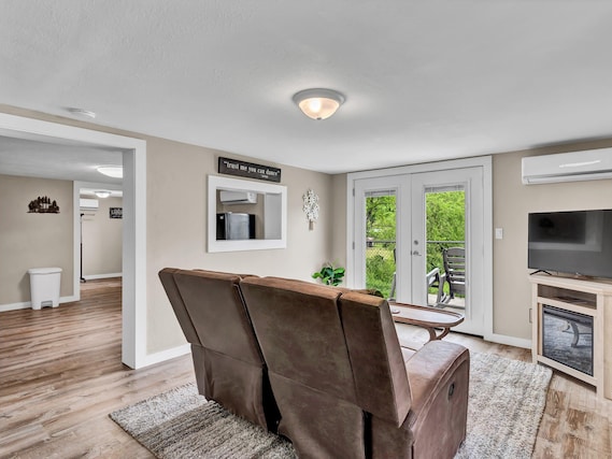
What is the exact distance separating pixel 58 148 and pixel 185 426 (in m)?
3.34

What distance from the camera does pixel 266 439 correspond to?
7.08 feet

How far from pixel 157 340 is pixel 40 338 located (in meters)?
1.91

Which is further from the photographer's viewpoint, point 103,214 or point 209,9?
point 103,214

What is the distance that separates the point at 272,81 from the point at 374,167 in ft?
9.87

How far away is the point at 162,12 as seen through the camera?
143cm

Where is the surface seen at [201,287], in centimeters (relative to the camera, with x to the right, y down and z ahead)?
(-62, 34, 208)

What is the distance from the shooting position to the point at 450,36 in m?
1.56

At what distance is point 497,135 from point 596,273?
1.48m

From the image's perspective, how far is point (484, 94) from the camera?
2218mm

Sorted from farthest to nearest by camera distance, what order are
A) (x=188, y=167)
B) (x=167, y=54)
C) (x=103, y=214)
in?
(x=103, y=214)
(x=188, y=167)
(x=167, y=54)

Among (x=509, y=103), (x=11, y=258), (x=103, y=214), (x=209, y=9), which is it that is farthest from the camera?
(x=103, y=214)

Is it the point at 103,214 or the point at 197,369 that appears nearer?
the point at 197,369

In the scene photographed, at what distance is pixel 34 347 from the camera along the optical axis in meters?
3.91

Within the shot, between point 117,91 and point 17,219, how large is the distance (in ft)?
16.6

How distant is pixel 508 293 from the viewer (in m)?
3.86

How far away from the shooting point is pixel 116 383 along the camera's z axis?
298cm

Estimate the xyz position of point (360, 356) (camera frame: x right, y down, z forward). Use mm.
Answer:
(228, 524, 1422)

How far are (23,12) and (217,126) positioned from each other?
1.62 m

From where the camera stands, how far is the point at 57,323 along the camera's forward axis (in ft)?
16.2

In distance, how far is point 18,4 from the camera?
1.40 meters

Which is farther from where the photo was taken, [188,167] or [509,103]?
[188,167]

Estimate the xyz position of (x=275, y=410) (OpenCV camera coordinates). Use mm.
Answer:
(-185, 1128, 2171)
